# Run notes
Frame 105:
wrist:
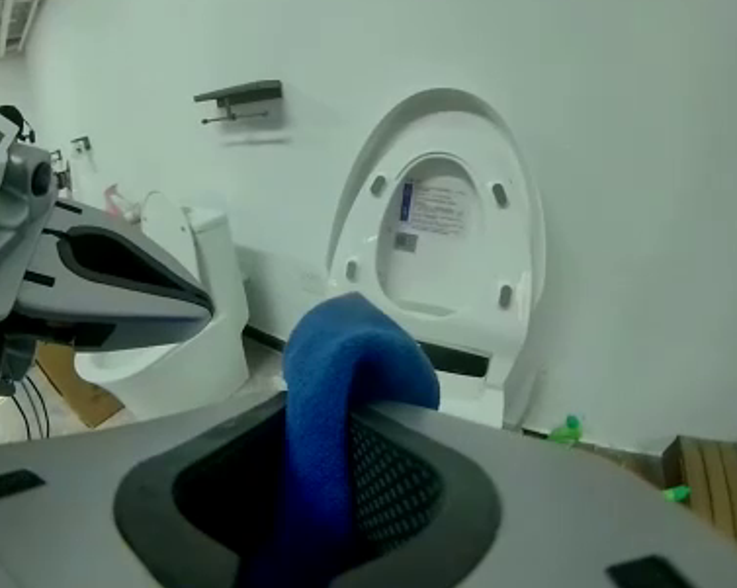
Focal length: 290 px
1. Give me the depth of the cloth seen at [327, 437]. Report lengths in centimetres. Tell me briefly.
9.0 cm, roughly.
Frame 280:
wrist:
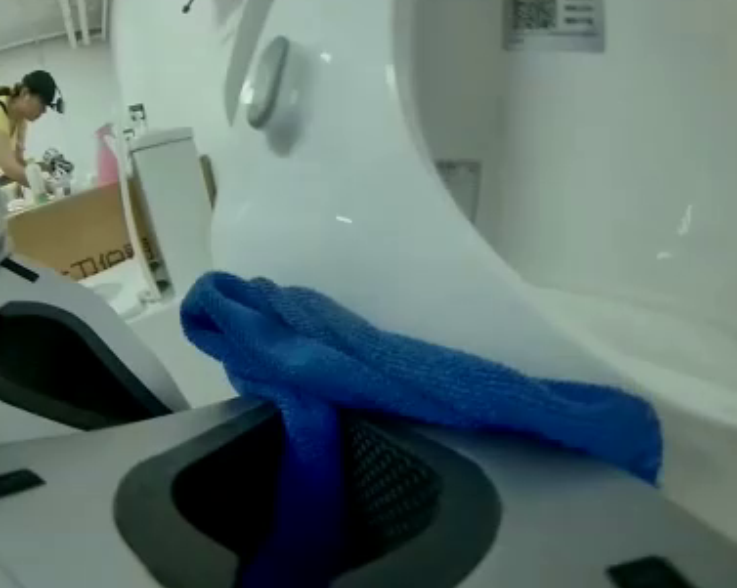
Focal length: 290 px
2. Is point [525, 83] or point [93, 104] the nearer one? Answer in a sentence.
Point [525, 83] is the nearer one.
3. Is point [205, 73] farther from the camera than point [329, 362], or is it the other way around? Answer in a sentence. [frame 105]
Point [205, 73] is further away.
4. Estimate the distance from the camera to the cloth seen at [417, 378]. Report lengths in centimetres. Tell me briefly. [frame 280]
9.2 cm.
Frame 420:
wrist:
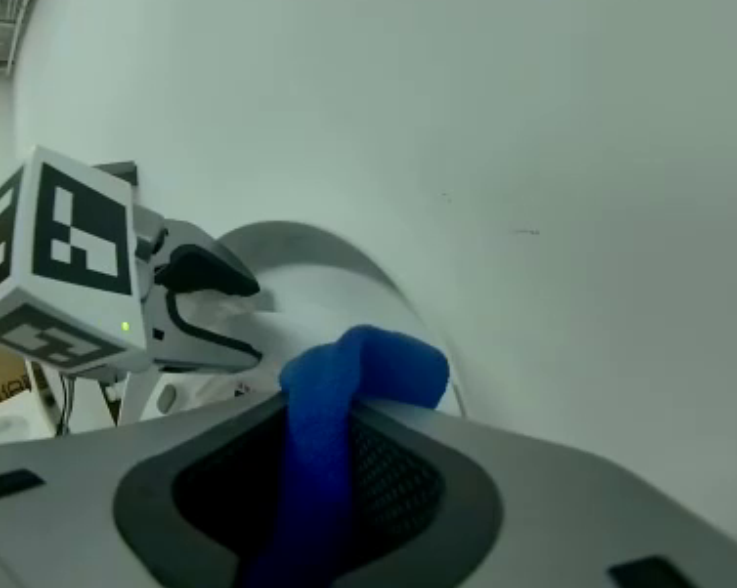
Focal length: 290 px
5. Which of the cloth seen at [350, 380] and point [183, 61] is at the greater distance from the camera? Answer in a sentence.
That's point [183, 61].
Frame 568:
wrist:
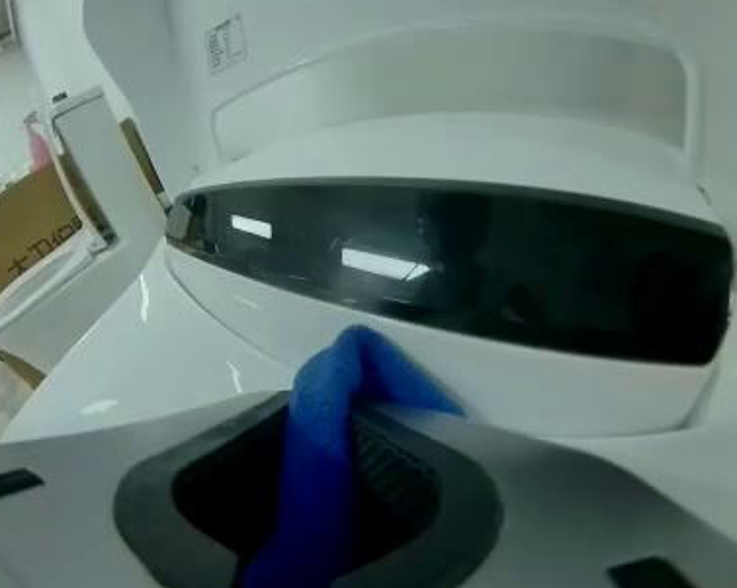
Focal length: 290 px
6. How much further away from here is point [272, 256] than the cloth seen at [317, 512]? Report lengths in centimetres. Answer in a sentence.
Point [272, 256] sits 4.6 cm further back.
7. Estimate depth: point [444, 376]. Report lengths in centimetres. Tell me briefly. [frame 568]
Looks like 9.9 cm.
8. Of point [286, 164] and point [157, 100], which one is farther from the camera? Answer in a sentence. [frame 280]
I'd go with point [157, 100].
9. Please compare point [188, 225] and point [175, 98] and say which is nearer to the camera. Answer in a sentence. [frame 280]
That would be point [188, 225].
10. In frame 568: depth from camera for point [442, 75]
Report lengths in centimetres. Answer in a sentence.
I'd estimate 12.7 cm.
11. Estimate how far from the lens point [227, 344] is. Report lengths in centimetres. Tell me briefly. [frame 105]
Depth: 101.5 cm.
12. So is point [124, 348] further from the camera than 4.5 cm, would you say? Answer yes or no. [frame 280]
Yes
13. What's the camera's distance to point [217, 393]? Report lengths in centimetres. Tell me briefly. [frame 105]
Close to 105.5 cm.
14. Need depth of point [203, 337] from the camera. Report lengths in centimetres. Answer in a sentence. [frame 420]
The depth is 18.5 cm.
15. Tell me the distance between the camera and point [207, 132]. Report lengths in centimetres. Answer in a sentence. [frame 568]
I'd say 21.4 cm.
